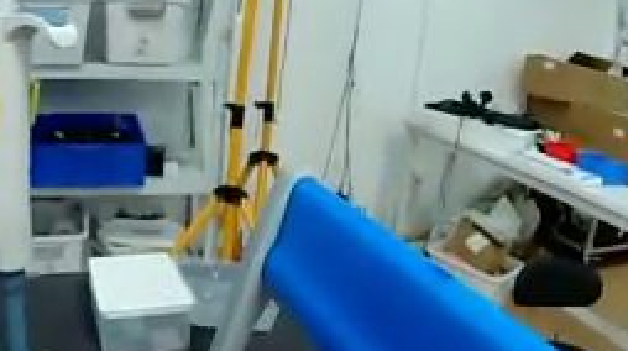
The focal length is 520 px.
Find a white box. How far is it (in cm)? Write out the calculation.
Position in the image: (142, 295)
Edge pixels: (94, 309), (192, 301)
Size in the image = √((192 − 94)² + (309 − 301)²) = 98 px
Physical size ≈ 10.6 cm
Distance from the camera = focal length × physical size ÷ size in the image = 520 × 10.6 ÷ 98 = 56.2 cm
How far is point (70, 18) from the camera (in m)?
1.535
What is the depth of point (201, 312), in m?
0.572
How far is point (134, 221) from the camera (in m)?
2.047
